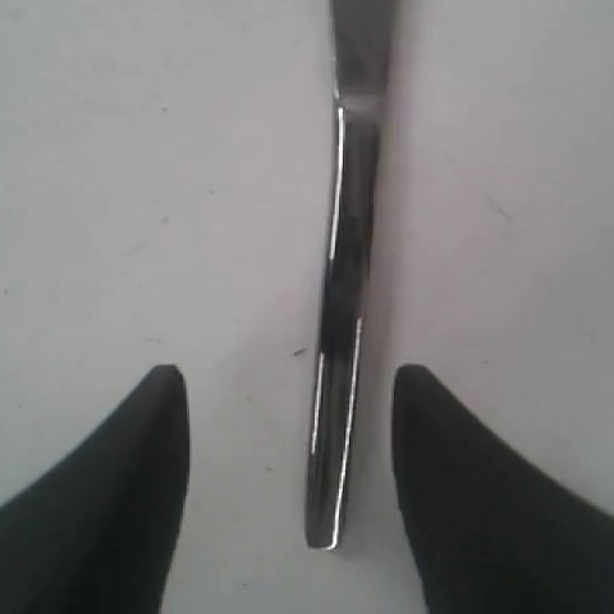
Question: Sideways and up-down adjustment to point the claw at the knife @ (x=361, y=22)? Use a full sentence.
Answer: Lining up the fingers on the knife @ (x=361, y=22) means moving them 17 millimetres to the right and 76 millimetres up.

Question: what's the forward distance to the knife @ (x=361, y=22) from the fingertips along the gripper's axis
Use a full sentence.
Answer: Looking down the gripper's axis, the fingertips are behind the knife @ (x=361, y=22) by 54 millimetres.

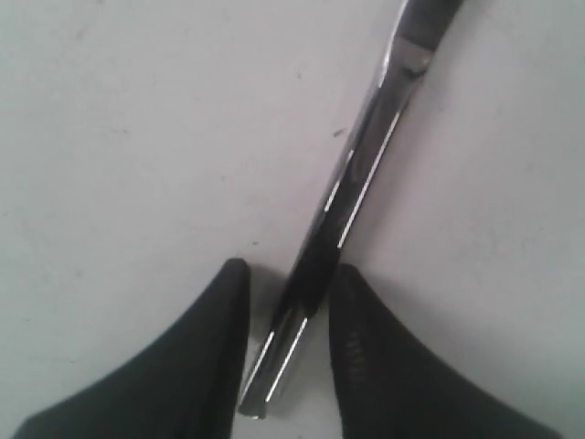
Question: Sideways and up-down adjustment to point the claw at the knife @ (x=423, y=22)? Use a full sentence.
Answer: Lining up the fingers on the knife @ (x=423, y=22) means moving them 33 millimetres to the right and 74 millimetres up.

Question: what's the forward distance to the knife @ (x=423, y=22) from the fingertips along the gripper's axis
Use a full sentence.
Answer: Looking down the gripper's axis, the fingertips are behind the knife @ (x=423, y=22) by 18 millimetres.

